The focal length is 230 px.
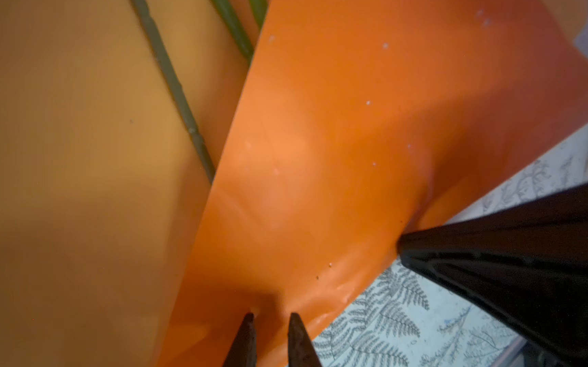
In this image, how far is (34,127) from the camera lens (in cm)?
6.1

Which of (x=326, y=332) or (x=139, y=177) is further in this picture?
(x=326, y=332)

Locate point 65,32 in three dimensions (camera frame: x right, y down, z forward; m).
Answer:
(-0.067, -0.042, 0.063)

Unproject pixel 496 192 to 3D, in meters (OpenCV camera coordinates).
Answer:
(0.140, 0.006, 0.174)

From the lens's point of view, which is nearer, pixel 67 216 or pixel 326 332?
pixel 67 216

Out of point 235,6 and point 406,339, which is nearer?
point 235,6

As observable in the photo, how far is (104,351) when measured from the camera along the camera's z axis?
0.074m

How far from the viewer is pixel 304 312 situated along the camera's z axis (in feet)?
0.359

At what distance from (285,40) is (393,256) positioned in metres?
0.115

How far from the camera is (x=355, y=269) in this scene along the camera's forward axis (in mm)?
121

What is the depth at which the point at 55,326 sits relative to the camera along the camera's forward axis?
6.7cm

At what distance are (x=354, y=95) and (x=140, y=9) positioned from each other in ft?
0.247

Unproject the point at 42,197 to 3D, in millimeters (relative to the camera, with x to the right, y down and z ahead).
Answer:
(-77, 4, 63)

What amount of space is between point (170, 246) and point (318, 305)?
2.95 inches

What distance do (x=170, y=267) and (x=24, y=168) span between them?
0.170 feet

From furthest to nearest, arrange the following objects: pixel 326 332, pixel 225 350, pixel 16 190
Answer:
pixel 326 332 > pixel 225 350 > pixel 16 190

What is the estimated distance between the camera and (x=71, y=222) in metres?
0.067

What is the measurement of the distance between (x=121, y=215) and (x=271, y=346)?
8.4cm

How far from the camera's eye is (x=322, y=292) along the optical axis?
0.371 feet

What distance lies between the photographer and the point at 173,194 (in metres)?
0.080

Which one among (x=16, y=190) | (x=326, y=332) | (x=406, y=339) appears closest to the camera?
(x=16, y=190)

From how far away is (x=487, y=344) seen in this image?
19.5 centimetres

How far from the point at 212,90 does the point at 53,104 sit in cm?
4.7
